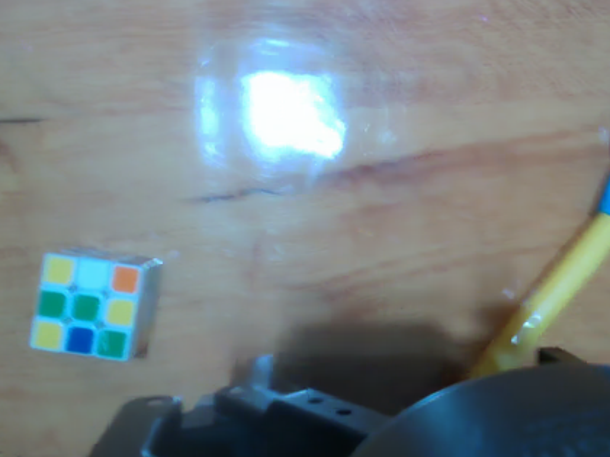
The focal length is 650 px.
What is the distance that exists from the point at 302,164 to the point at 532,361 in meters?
0.194

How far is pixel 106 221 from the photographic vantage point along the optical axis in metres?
0.423

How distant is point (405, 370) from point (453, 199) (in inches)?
4.59

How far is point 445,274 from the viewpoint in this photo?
0.431 m

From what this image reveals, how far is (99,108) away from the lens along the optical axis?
420 mm

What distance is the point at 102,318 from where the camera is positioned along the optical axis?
368mm

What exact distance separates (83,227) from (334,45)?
20.0 cm

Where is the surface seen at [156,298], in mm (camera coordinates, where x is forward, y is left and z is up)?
(421, 96, -45)

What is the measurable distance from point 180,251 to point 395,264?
140mm

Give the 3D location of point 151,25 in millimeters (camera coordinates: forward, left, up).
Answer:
(420, 99, 131)

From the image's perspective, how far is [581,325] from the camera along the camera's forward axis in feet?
1.426

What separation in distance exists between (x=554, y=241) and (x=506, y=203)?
0.131 feet

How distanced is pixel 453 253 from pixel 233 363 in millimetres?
161

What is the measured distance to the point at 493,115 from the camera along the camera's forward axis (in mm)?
426

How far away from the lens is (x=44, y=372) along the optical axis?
1.392ft

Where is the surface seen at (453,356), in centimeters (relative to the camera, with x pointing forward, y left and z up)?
(43.4, -9.8, -8.4)

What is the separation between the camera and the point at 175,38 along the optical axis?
42.1 centimetres

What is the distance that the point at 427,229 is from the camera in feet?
1.407
